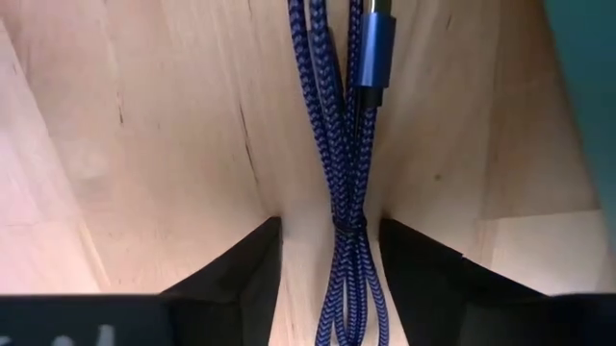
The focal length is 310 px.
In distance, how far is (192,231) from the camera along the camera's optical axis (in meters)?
0.093

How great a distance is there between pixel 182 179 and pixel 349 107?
0.049 metres

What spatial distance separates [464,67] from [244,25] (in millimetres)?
53

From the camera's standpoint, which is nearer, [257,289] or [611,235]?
[257,289]

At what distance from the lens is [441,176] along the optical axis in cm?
8.4

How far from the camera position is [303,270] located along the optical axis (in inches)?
3.85

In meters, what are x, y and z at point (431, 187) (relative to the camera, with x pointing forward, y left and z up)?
(0.086, -0.035, -0.004)

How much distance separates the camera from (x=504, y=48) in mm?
72

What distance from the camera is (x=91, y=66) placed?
0.076 m

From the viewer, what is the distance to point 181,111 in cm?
7.9

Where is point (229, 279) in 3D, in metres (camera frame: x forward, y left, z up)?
(0.064, 0.015, -0.021)

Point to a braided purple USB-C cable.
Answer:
(339,144)

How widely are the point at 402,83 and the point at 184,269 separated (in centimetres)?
8.4

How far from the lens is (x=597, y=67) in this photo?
7.3cm

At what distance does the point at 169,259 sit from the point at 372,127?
0.073m

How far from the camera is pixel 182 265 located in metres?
0.098
